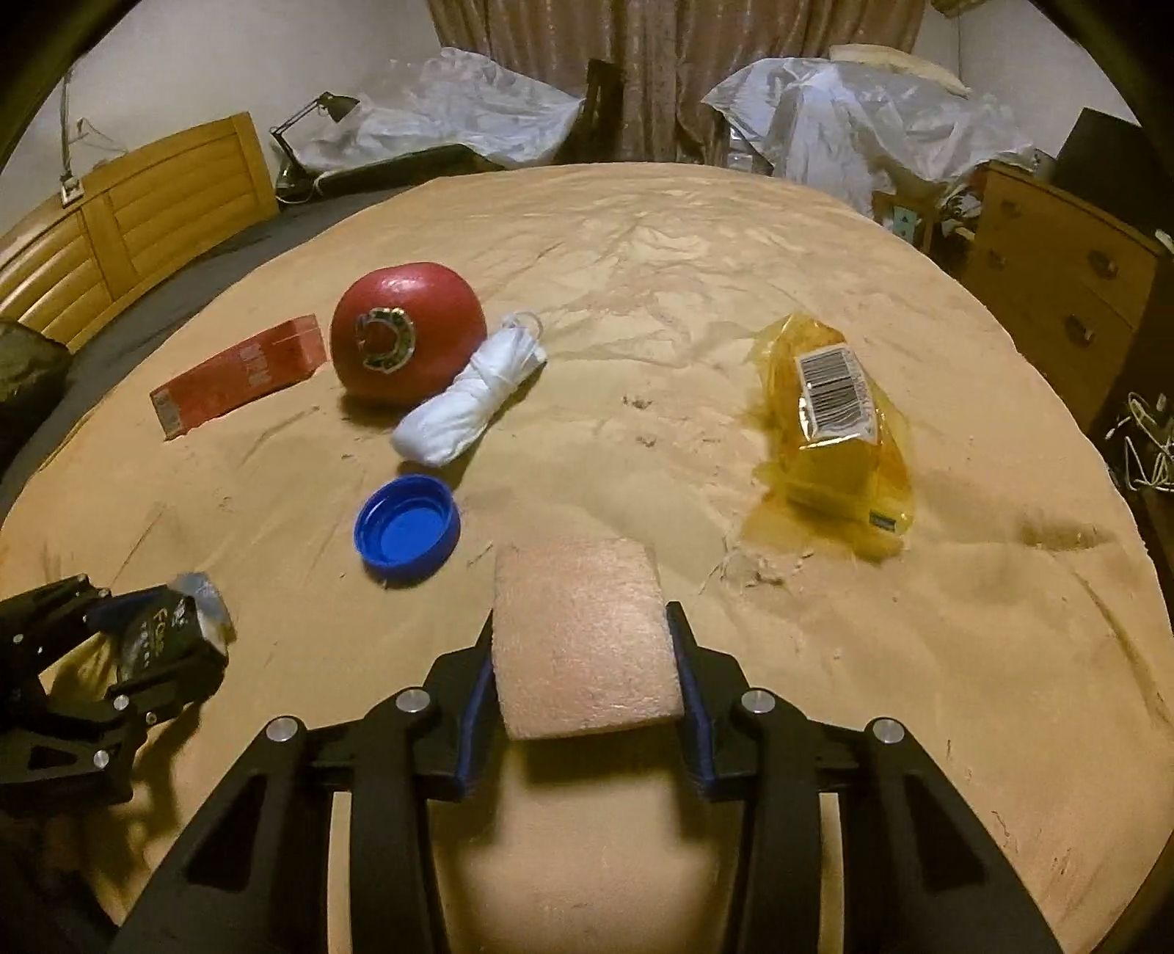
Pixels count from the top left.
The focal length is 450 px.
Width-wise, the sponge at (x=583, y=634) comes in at 3.7 centimeters.
